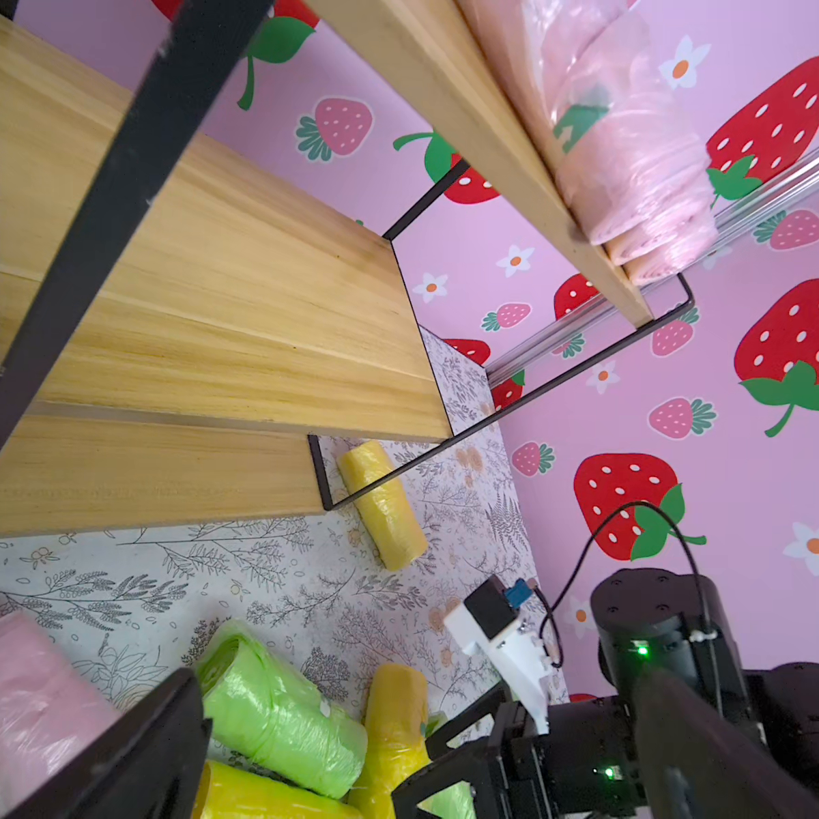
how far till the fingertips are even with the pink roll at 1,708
0.086 m more.

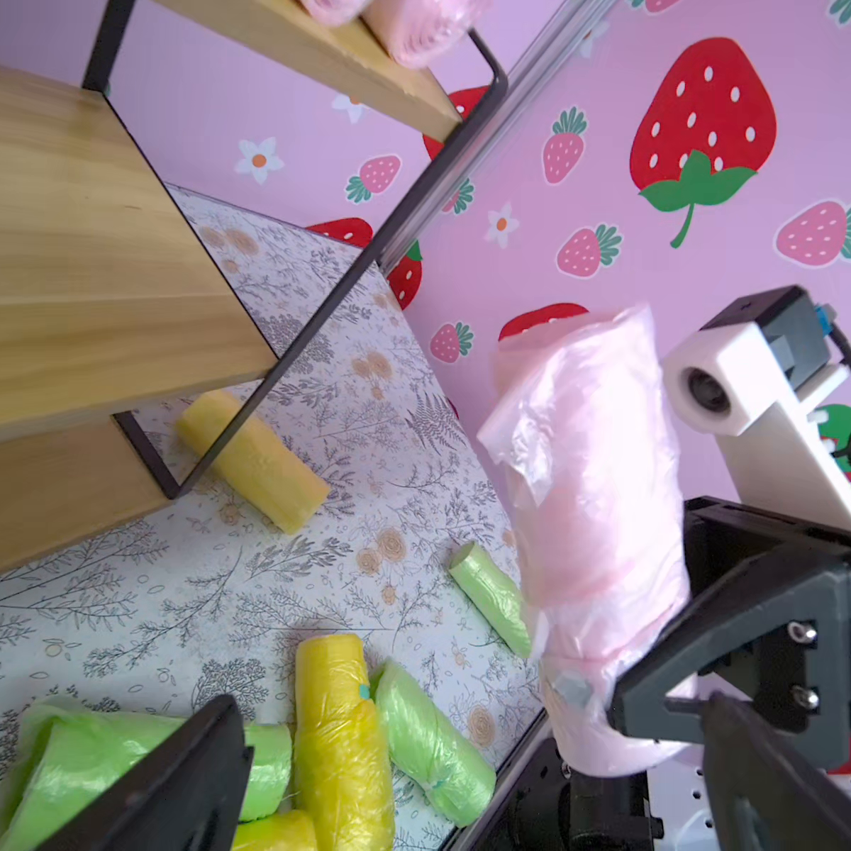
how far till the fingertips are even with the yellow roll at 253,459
0.294 m more.

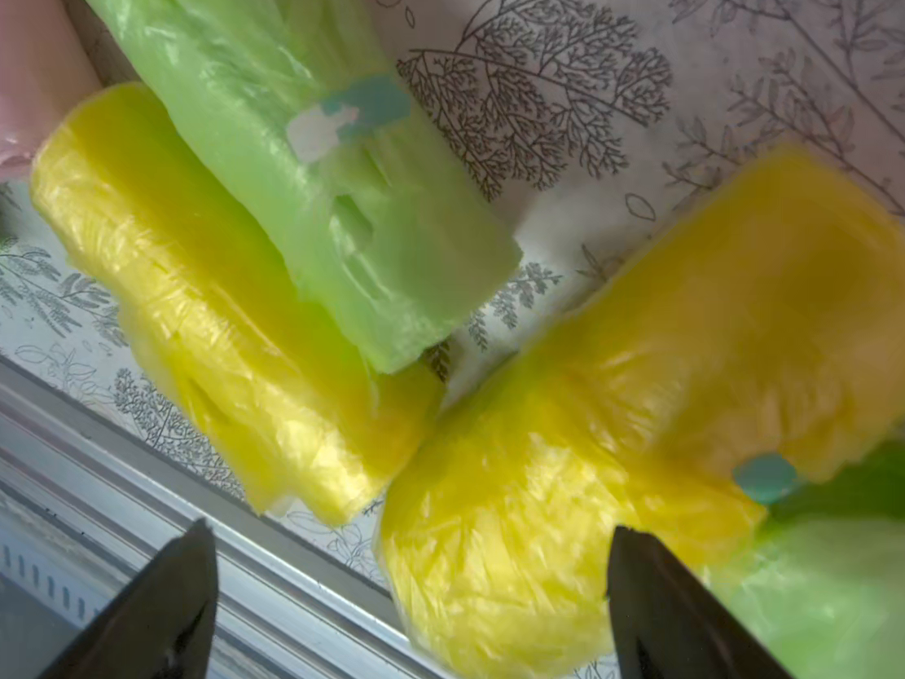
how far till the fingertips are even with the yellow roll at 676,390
0.027 m more.

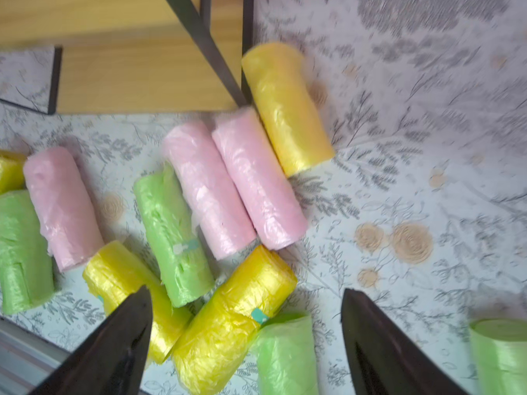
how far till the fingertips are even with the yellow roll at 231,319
0.103 m more.

